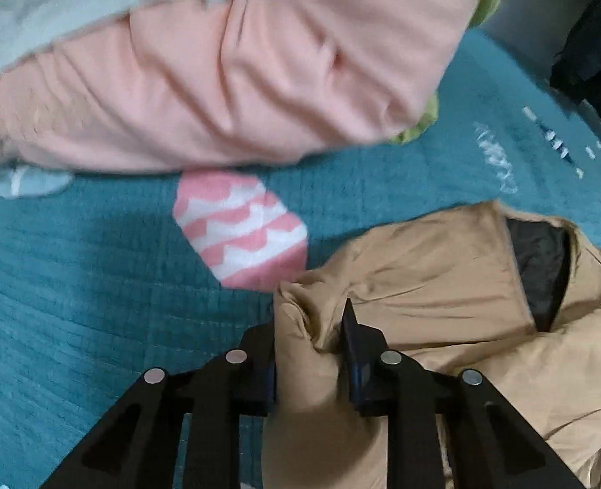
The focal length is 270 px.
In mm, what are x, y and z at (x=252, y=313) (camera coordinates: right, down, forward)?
(-30, 42, 160)

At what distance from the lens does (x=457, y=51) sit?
13.79 inches

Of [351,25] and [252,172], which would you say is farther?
[252,172]

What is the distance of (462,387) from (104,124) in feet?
0.742

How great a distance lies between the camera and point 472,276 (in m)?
0.163

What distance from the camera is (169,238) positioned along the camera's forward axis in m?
0.170

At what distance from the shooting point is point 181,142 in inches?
5.94

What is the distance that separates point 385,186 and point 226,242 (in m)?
0.130

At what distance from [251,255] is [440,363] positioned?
0.138 meters

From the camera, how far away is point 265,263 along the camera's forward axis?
6.79 inches

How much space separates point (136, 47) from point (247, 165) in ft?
0.396

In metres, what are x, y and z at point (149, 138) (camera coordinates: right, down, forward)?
(-0.098, -0.067, 0.146)

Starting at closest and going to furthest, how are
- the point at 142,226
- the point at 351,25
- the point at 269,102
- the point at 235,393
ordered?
1. the point at 235,393
2. the point at 351,25
3. the point at 269,102
4. the point at 142,226

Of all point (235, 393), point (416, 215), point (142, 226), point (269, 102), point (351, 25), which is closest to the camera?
point (235, 393)

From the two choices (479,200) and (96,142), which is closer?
(96,142)

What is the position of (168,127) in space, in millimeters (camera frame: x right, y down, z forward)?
(-82, -71, 141)

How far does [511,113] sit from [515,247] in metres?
0.292

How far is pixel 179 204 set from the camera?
0.584 ft

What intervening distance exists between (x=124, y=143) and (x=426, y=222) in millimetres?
217

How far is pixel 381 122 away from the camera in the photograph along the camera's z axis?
0.477ft

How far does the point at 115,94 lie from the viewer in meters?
0.118

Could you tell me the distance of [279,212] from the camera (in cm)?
18.7

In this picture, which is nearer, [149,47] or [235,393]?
[235,393]
